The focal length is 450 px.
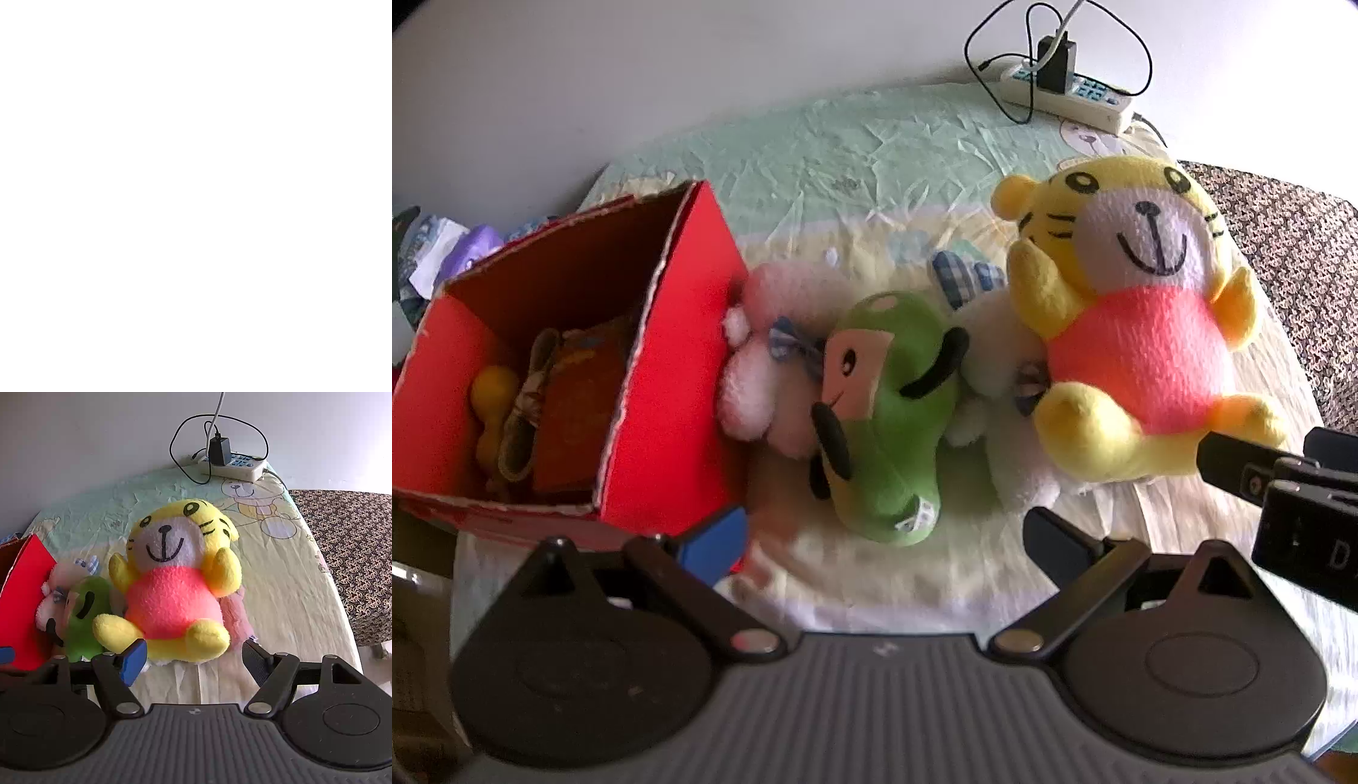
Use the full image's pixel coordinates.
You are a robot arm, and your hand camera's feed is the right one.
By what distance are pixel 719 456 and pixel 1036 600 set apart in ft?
0.602

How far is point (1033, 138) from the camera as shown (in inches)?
15.81

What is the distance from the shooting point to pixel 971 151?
15.56 inches

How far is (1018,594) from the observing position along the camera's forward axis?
21.4 centimetres

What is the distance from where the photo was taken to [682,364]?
18.9cm

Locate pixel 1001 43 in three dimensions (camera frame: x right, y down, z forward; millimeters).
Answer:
(143, -460, 429)

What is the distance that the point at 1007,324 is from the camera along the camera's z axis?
213 millimetres

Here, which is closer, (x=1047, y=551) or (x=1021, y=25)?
(x=1047, y=551)

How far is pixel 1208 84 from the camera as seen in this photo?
425mm

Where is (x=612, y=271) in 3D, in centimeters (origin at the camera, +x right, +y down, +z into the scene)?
(-18.7, -8.9, 25.2)

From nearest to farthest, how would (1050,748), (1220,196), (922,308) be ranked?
(1050,748), (922,308), (1220,196)

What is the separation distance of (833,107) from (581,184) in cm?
43.3

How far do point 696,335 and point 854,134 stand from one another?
13.94 inches

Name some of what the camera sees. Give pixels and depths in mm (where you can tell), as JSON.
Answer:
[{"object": "pink plush", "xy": [761, 386], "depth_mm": 226}, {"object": "red box", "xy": [646, 386], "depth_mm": 159}, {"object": "cartoon-print sheet", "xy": [850, 161], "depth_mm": 406}, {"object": "yellow toy", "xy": [492, 404]}, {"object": "green plush", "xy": [892, 410], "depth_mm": 199}, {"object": "white plush", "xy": [1003, 422], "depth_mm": 221}]

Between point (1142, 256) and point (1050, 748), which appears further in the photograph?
point (1142, 256)

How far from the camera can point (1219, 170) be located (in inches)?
21.65

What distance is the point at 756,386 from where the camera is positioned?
22.5 cm

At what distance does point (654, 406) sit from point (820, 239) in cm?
23.5
